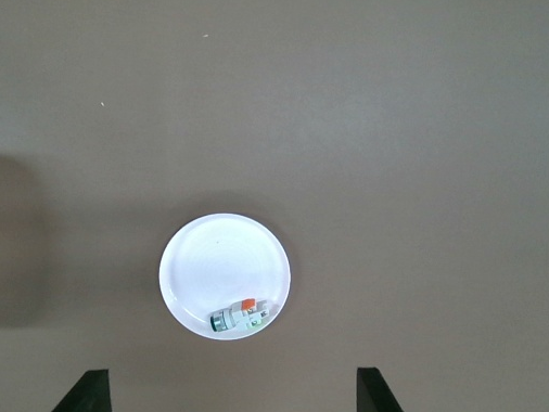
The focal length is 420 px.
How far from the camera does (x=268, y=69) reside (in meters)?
0.574

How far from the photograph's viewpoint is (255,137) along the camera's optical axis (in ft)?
1.914

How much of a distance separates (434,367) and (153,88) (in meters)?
0.576

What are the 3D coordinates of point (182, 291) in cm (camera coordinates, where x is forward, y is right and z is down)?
(59.8, -13.2, 12.3)

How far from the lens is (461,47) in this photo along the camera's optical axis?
57.9cm

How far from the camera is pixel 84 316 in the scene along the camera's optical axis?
60.3 cm

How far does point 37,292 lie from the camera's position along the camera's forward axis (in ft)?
1.960

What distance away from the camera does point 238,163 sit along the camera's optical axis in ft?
1.924

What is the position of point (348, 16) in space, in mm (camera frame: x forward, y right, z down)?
(570, 98, -251)

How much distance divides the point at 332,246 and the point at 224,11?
353 mm

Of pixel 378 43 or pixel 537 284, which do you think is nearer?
pixel 378 43

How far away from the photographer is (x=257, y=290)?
1.981 feet

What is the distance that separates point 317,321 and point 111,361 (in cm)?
31.5

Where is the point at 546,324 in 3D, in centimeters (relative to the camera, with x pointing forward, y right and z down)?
(62.8, 40.6, 17.8)

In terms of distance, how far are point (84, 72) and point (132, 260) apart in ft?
0.881

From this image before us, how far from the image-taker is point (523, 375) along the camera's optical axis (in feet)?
2.086

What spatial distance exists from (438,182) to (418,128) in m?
0.082

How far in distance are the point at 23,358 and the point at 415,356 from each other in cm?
59.1

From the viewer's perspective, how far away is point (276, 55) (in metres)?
0.572

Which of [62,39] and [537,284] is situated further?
[537,284]

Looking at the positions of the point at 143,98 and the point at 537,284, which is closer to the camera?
the point at 143,98
